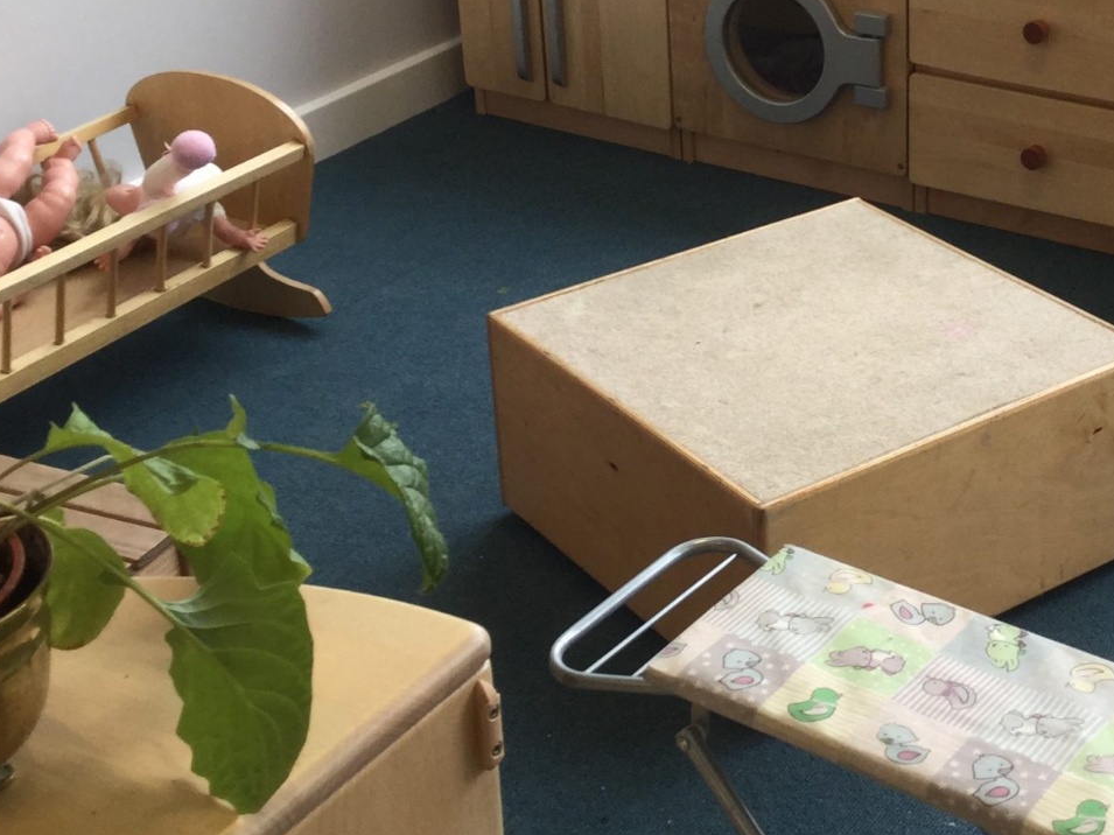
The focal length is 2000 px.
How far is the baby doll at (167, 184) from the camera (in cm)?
310.7
